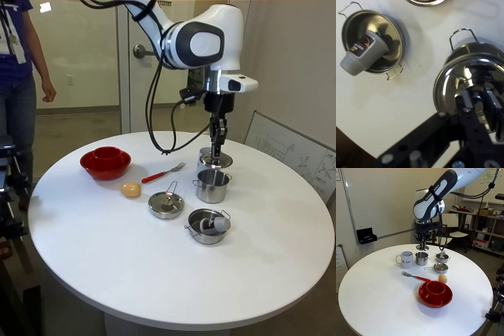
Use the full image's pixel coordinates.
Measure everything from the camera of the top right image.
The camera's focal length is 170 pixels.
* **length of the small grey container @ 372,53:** 7.3 cm
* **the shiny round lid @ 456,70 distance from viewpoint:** 18.4 cm
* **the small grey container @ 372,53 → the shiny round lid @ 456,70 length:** 15.4 cm
